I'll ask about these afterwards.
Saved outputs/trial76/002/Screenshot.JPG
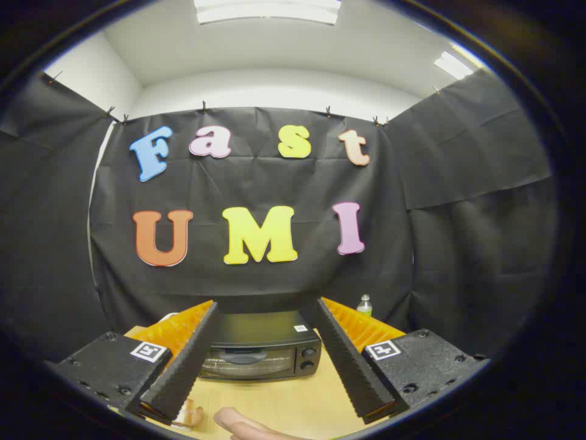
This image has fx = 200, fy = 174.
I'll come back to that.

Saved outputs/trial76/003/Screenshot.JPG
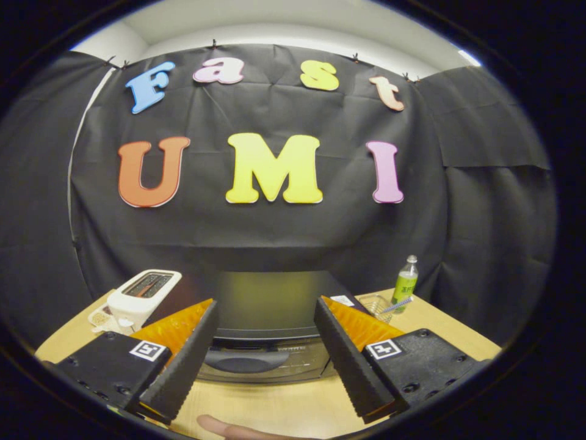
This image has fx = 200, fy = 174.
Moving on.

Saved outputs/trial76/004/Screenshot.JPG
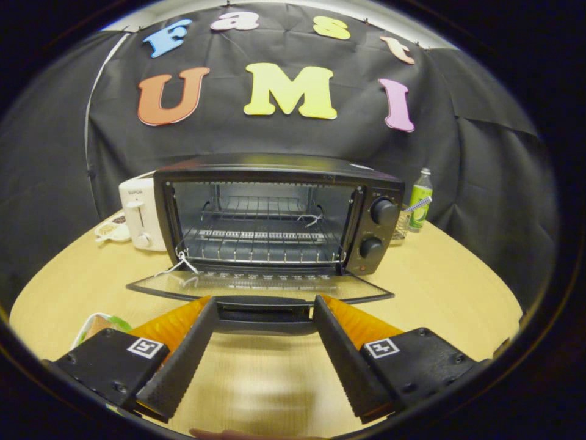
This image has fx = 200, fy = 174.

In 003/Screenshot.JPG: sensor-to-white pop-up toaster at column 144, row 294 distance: 11 inches.
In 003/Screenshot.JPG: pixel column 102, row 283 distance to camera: 20 inches.
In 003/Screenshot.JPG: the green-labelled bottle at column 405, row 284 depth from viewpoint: 18 inches.
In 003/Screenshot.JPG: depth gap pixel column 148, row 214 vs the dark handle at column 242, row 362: 17 inches.
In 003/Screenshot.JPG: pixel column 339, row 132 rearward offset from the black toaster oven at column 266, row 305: 19 inches.
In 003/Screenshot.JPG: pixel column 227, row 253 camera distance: 25 inches.
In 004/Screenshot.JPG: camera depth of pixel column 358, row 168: 12 inches.
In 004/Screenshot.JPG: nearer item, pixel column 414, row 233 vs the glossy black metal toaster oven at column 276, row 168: The glossy black metal toaster oven at column 276, row 168.
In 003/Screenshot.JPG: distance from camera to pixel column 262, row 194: 27 inches.
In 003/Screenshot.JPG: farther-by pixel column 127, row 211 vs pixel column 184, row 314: 18 inches.
